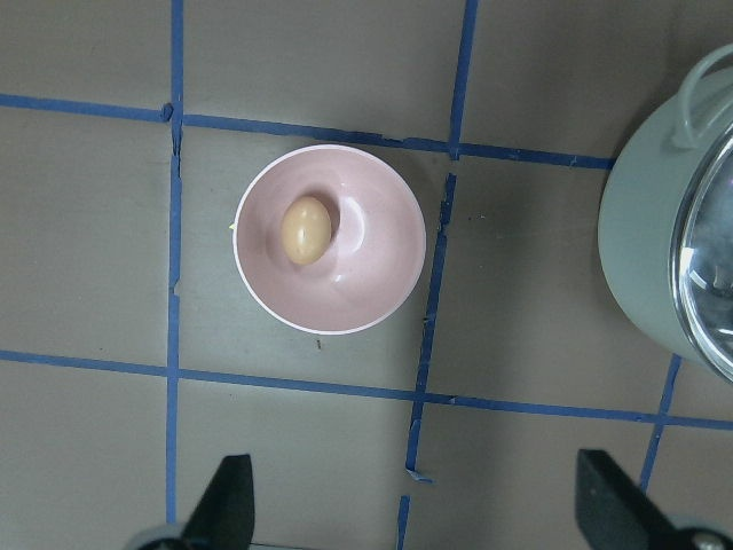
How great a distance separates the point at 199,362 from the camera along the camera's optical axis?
509 mm

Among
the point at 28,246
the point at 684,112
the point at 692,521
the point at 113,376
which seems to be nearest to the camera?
the point at 684,112

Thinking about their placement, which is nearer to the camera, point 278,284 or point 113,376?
point 278,284

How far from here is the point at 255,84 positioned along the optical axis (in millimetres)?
446

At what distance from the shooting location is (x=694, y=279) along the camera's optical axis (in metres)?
0.442

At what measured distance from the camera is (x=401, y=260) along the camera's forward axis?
43.7 cm

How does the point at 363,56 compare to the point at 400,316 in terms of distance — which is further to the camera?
the point at 400,316

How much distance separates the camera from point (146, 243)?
48.0 cm

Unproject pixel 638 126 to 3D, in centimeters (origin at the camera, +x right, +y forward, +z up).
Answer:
(22.9, 45.2, 12.8)

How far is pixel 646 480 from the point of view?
0.538m

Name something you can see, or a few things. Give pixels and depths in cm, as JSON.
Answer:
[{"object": "egg", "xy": [306, 229], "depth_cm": 44.0}]

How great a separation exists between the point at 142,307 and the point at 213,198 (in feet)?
0.410

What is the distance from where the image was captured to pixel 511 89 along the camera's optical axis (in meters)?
0.446

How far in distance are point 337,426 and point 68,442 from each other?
0.271m

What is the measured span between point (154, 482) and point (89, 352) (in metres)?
0.150

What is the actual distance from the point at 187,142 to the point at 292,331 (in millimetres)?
192

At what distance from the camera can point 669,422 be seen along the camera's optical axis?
1.709 feet

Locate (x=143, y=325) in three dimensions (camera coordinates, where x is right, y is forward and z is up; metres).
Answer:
(-0.212, 0.499, -0.046)
